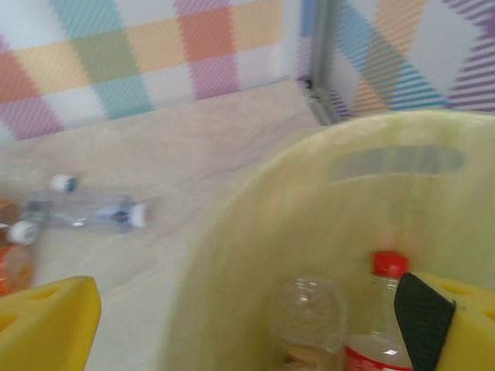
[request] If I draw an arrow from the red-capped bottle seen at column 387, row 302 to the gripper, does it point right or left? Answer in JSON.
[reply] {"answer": "left"}
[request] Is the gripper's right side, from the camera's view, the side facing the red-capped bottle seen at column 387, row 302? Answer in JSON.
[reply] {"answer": "yes"}
